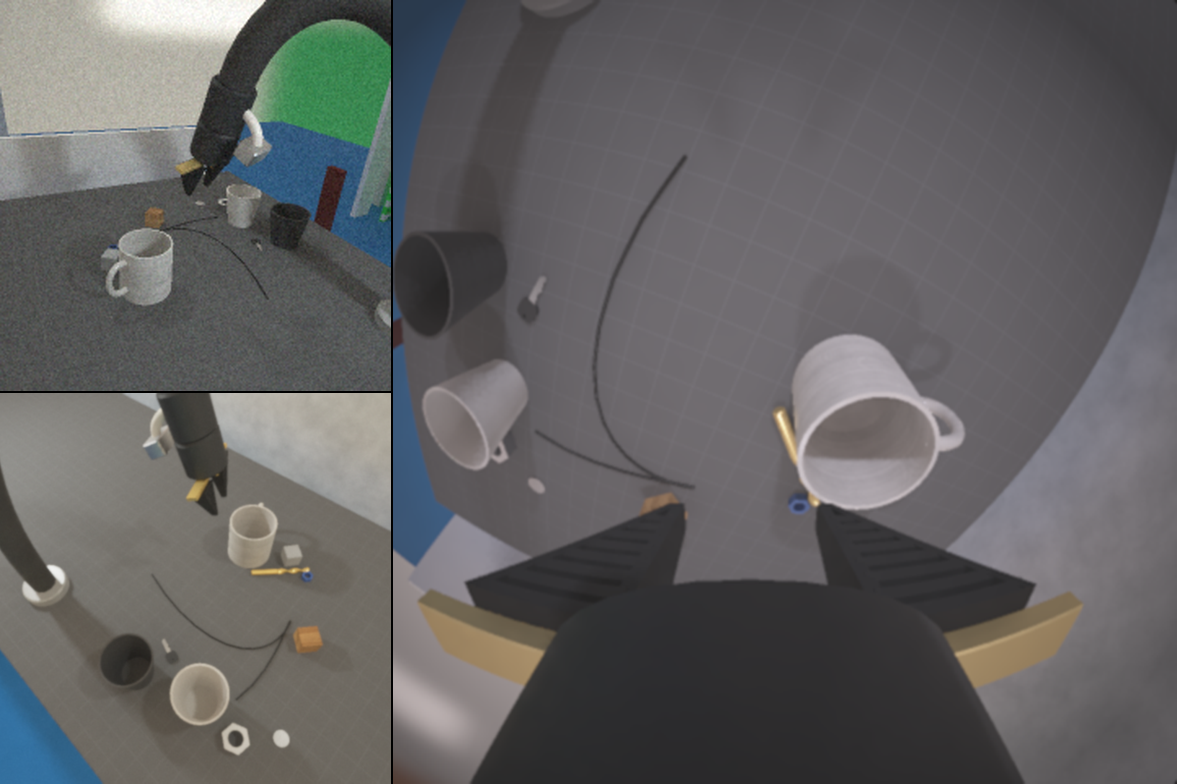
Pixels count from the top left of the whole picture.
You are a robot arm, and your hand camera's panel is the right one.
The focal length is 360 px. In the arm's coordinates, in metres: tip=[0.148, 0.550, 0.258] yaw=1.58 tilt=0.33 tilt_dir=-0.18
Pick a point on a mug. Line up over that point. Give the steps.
Mug: pixel (866, 431)
Where the gripper would land: (767, 327)
Error right in the image: about 0.087 m
Error up in the image: about -0.085 m
Image right, in the arm's axes = (cos(yaw), sin(yaw)) = (cos(1.58), sin(1.58)) = (-0.009, 1.000)
Image up, in the arm's axes = (-sin(yaw), cos(yaw)) = (-1.000, -0.009)
Move = error right * image right + error up * image up = 0.087 * (-0.009, 1.000) + (-0.085) * (-1.000, -0.009) = (0.084, 0.088) m
Goal = tip + move = (0.148, 0.550) + (0.084, 0.088) = (0.232, 0.638) m
Length of the move = sqrt(0.084^2 + 0.088^2) = 0.122 m
Already lined up (within 0.02 m)? 0.122 >= 0.02, so no
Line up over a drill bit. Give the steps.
Drill bit: pixel (790, 441)
Where the gripper would land: (767, 327)
Error right in the image: about 0.023 m
Error up in the image: about -0.097 m
Image right, in the arm's axes = (cos(yaw), sin(yaw)) = (cos(1.58), sin(1.58)) = (-0.009, 1.000)
Image up, in the arm's axes = (-sin(yaw), cos(yaw)) = (-1.000, -0.009)
Move = error right * image right + error up * image up = 0.023 * (-0.009, 1.000) + (-0.097) * (-1.000, -0.009) = (0.097, 0.024) m
Goal = tip + move = (0.148, 0.550) + (0.097, 0.024) = (0.245, 0.574) m
Length of the move = sqrt(0.097^2 + 0.024^2) = 0.100 m
Already lined up (within 0.02 m)? 0.100 >= 0.02, so no
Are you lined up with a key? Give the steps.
Key: pixel (528, 305)
Where the gripper would land: (767, 327)
Error right in the image: about -0.205 m
Error up in the image: about 0.025 m
Image right, in the arm's axes = (cos(yaw), sin(yaw)) = (cos(1.58), sin(1.58)) = (-0.009, 1.000)
Image up, in the arm's axes = (-sin(yaw), cos(yaw)) = (-1.000, -0.009)
Move = error right * image right + error up * image up = -0.205 * (-0.009, 1.000) + 0.025 * (-1.000, -0.009) = (-0.023, -0.205) m
Goal = tip + move = (0.148, 0.550) + (-0.023, -0.205) = (0.125, 0.345) m
Length of the move = sqrt((-0.023)^2 + (-0.205)^2) = 0.206 m
Lined up (within 0.02 m)? 0.206 >= 0.02, so no
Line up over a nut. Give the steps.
Nut: pixel (798, 507)
Where the gripper would land: (767, 327)
Error right in the image: about 0.037 m
Error up in the image: about -0.184 m
Image right, in the arm's axes = (cos(yaw), sin(yaw)) = (cos(1.58), sin(1.58)) = (-0.009, 1.000)
Image up, in the arm's axes = (-sin(yaw), cos(yaw)) = (-1.000, -0.009)
Move = error right * image right + error up * image up = 0.037 * (-0.009, 1.000) + (-0.184) * (-1.000, -0.009) = (0.184, 0.039) m
Goal = tip + move = (0.148, 0.550) + (0.184, 0.039) = (0.332, 0.589) m
Length of the move = sqrt(0.184^2 + 0.039^2) = 0.188 m
Already lined up (within 0.02 m)? 0.188 >= 0.02, so no
